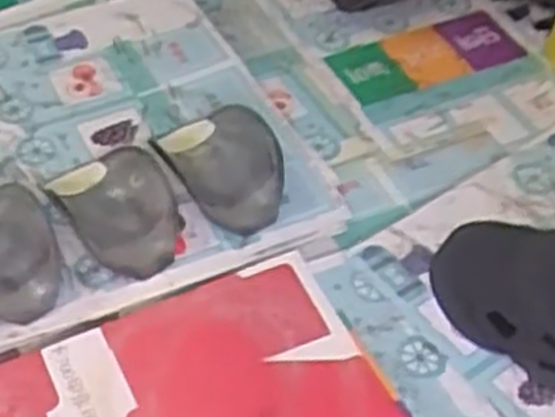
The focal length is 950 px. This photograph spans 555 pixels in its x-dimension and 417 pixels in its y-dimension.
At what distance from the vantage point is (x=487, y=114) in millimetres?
1089

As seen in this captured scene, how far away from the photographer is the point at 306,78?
3.583 feet

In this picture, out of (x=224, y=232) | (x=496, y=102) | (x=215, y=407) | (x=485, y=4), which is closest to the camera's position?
(x=215, y=407)

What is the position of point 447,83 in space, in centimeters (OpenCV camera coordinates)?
(18.8, -13.9, 110.5)

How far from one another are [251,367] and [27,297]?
20.5 centimetres

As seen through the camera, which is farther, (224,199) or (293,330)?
(224,199)

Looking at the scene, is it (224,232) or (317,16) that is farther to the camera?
(317,16)

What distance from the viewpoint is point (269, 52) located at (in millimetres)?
1134

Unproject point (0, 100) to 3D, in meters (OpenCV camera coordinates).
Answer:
(-0.300, -0.117, 1.007)

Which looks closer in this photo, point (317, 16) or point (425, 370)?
point (425, 370)

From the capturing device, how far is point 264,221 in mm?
924

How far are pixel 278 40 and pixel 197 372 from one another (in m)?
0.495

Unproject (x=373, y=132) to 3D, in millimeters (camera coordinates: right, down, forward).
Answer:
(100, -79, 1029)

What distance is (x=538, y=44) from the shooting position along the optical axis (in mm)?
1211

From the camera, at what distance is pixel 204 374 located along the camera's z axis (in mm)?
799

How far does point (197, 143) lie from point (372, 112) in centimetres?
19.7

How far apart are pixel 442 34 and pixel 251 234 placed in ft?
1.417

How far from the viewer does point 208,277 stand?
86.3cm

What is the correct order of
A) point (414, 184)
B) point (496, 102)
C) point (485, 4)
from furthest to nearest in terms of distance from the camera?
point (485, 4) > point (496, 102) > point (414, 184)

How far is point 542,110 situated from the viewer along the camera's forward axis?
1107 millimetres

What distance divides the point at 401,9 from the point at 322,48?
118mm

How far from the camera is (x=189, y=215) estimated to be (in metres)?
0.914

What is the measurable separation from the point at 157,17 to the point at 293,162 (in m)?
0.278
